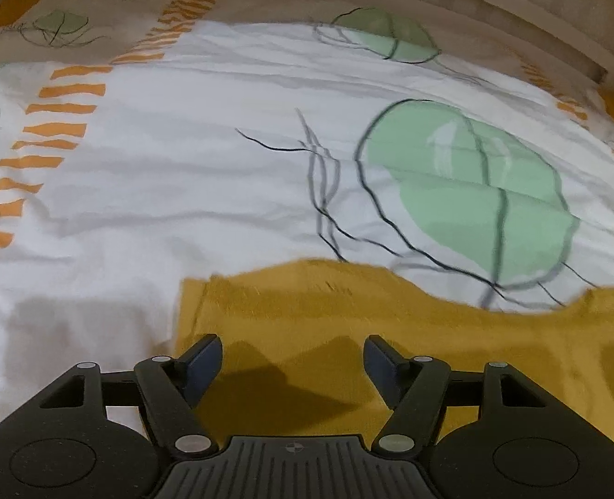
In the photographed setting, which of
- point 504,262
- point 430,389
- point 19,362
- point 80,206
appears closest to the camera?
point 430,389

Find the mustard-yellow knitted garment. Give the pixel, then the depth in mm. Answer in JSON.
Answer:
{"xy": [436, 329], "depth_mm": 183}

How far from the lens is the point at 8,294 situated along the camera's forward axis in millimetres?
151

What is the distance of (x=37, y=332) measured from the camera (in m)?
0.142

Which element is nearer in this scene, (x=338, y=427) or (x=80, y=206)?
(x=338, y=427)

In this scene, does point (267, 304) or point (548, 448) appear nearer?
point (548, 448)

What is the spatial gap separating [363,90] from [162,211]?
240mm

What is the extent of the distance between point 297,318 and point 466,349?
9.8 cm

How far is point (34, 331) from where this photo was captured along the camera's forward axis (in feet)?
0.465

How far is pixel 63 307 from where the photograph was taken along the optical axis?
6.13 inches

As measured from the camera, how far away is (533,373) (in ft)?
0.537

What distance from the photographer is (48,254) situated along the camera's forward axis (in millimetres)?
175

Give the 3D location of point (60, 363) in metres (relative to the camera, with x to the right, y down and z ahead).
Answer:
(-0.125, 0.057, 0.135)

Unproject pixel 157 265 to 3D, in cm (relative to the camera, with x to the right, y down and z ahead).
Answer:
(-8.5, 0.9, 18.4)

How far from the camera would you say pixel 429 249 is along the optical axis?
0.782 ft

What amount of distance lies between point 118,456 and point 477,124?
15.91 inches

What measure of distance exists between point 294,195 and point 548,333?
0.686 ft

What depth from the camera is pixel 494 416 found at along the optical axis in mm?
64
